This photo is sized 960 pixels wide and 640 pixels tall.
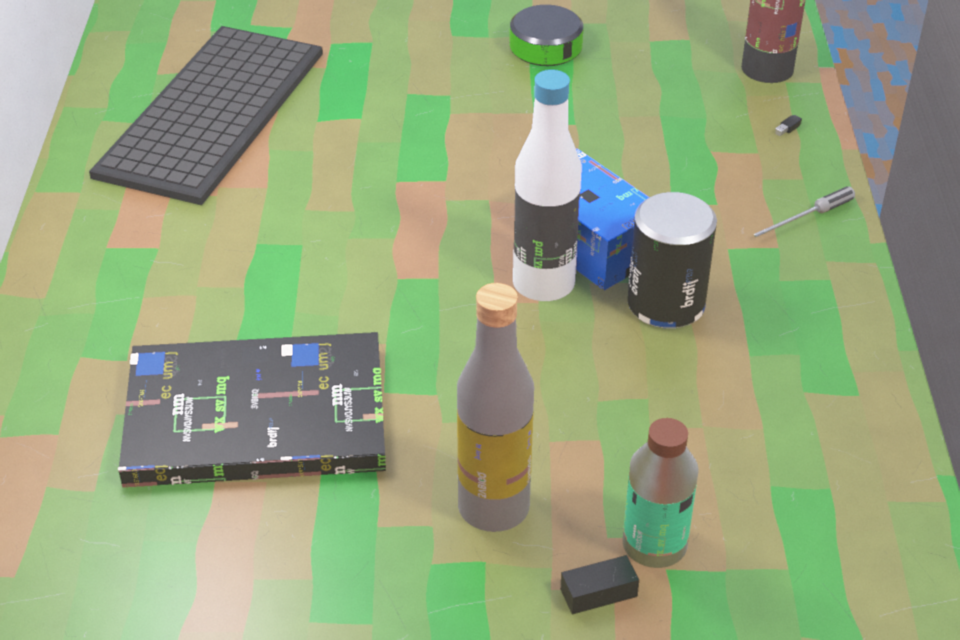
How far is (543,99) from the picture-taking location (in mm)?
1351

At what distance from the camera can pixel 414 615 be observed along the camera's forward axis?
3.981ft

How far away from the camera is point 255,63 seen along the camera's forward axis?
1.759m

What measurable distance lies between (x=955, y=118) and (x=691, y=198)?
2.794 feet

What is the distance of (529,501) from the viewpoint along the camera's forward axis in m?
1.286

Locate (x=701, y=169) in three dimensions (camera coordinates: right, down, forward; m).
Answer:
(0.234, -0.159, 1.641)

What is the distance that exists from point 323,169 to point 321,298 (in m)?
0.205

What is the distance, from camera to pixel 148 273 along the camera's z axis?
1.514 m

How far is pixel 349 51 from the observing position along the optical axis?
1.807 metres

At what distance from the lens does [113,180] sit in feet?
5.287

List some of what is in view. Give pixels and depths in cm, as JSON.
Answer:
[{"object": "book", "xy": [253, 410], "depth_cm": 134.8}]

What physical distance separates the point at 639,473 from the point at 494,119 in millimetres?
623

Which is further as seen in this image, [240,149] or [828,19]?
[828,19]

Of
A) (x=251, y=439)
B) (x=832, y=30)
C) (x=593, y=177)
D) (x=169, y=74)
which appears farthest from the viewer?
(x=832, y=30)

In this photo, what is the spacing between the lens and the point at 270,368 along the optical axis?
1.386m

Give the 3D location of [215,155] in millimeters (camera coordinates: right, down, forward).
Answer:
(-277, -172, 1631)

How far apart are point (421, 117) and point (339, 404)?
0.467 m

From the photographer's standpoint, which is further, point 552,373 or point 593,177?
point 593,177
